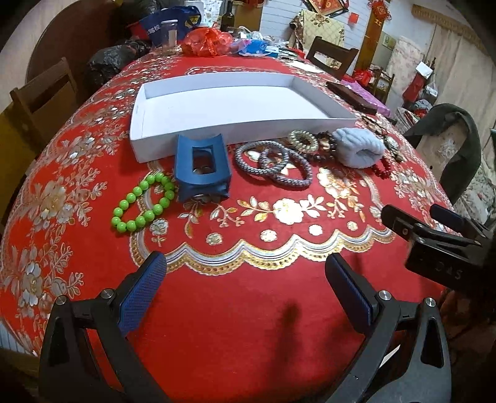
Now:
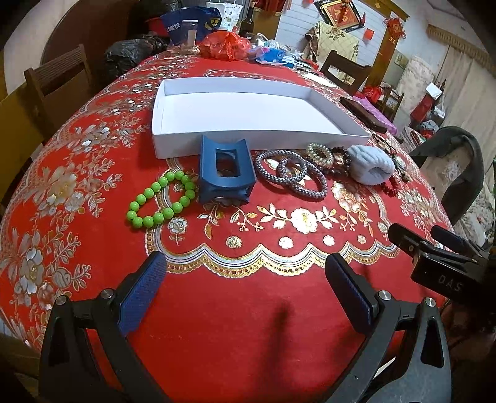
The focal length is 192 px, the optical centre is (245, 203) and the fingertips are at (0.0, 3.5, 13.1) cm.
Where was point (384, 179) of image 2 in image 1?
[374, 161]
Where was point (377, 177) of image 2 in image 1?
[367, 160]
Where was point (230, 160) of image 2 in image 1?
[208, 156]
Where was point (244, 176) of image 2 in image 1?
[219, 171]
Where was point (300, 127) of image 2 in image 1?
[282, 115]
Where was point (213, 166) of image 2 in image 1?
[189, 165]
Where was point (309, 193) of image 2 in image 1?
[292, 182]
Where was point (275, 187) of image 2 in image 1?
[256, 179]
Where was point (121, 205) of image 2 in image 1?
[107, 212]
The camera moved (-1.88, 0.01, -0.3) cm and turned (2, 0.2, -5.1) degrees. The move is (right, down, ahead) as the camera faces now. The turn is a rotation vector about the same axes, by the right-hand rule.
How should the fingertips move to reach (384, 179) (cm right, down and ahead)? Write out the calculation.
In image 1: (374, 161)
Lens distortion: too large to triangulate
Depth ≈ 22.7 cm
Right of the camera ≈ 20.6 cm
Down from the camera ≈ -3.5 cm
Offset = (right, down, depth) - fingertips = (20.6, -3.5, 22.7) - (0.0, 3.5, 13.1) = (20.6, -7.0, 9.6) cm
Between the fingers? no
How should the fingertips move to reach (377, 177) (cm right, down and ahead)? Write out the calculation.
In image 1: (367, 160)
Lens distortion: too large to triangulate
Depth ≈ 22.1 cm
Right of the camera ≈ 18.7 cm
Down from the camera ≈ -3.6 cm
Offset = (right, down, depth) - fingertips = (18.7, -3.6, 22.1) - (0.0, 3.5, 13.1) = (18.7, -7.1, 9.0) cm
Between the fingers? no
